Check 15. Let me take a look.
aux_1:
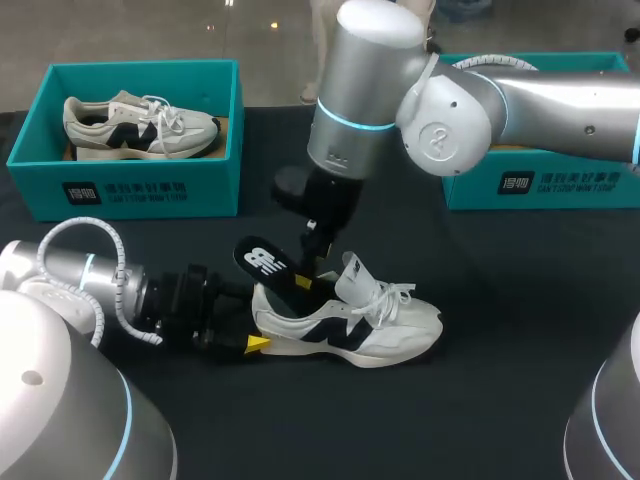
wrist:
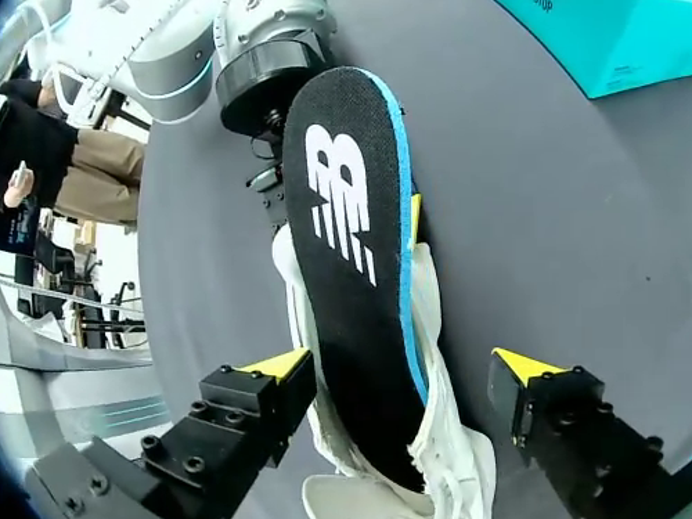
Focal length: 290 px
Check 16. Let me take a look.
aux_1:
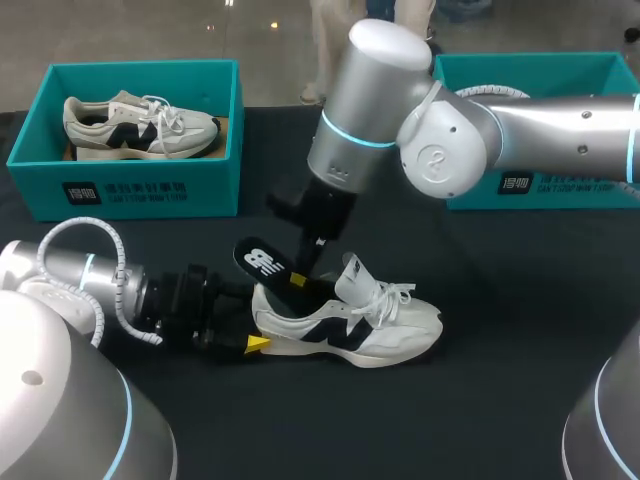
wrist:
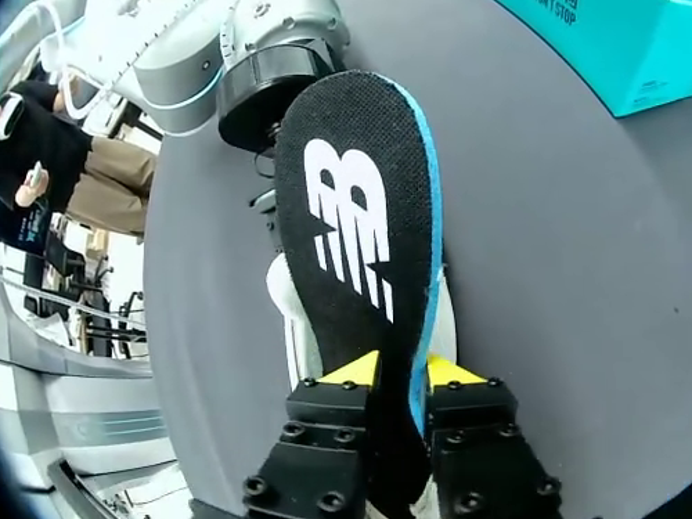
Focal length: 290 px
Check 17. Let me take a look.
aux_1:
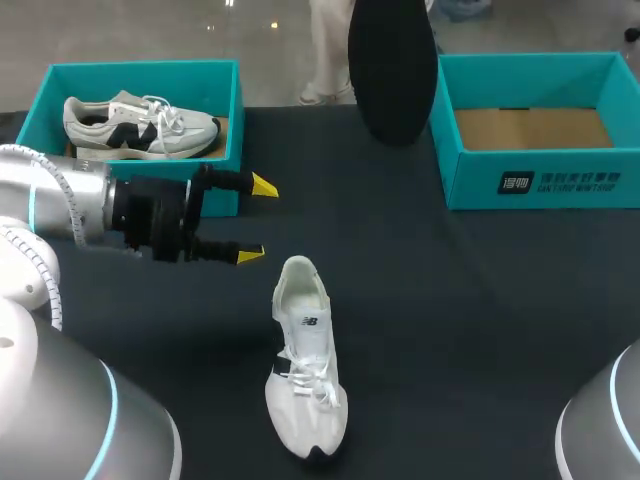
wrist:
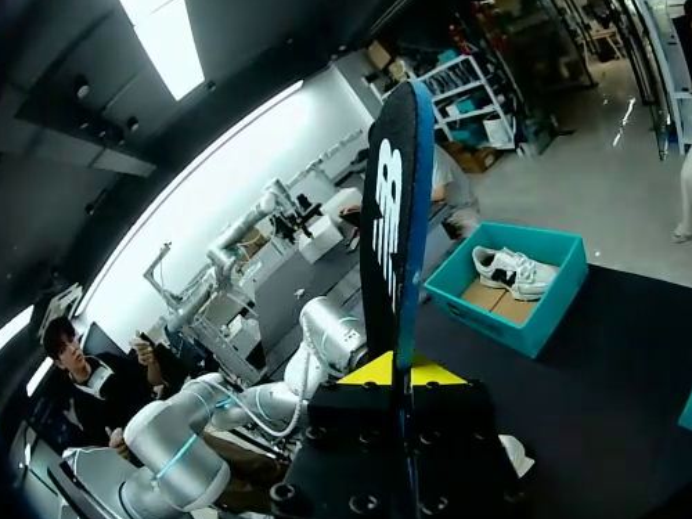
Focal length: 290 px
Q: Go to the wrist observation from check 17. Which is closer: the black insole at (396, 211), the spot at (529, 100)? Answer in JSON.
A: {"answer": "black insole at (396, 211)"}
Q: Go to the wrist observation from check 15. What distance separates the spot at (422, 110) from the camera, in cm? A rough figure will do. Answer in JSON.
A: {"answer_cm": 24}
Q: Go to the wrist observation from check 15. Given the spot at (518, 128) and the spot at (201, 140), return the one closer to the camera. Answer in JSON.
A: {"answer": "spot at (518, 128)"}
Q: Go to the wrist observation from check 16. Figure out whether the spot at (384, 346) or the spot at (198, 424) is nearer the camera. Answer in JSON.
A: {"answer": "spot at (384, 346)"}
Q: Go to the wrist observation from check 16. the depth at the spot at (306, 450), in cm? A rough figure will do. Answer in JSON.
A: {"answer_cm": 7}
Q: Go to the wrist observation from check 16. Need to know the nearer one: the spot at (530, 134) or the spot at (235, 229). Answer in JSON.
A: {"answer": "spot at (530, 134)"}
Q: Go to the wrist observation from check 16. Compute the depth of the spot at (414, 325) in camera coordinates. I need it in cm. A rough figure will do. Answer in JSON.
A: {"answer_cm": 9}
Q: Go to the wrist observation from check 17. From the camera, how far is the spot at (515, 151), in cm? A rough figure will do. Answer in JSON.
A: {"answer_cm": 306}
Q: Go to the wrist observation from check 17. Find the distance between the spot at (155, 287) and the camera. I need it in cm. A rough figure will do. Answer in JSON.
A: {"answer_cm": 176}
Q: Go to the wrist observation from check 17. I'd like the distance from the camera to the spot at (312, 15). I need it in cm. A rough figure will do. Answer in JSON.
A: {"answer_cm": 340}
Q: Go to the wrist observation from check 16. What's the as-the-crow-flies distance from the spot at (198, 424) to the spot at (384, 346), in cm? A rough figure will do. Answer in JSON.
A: {"answer_cm": 33}
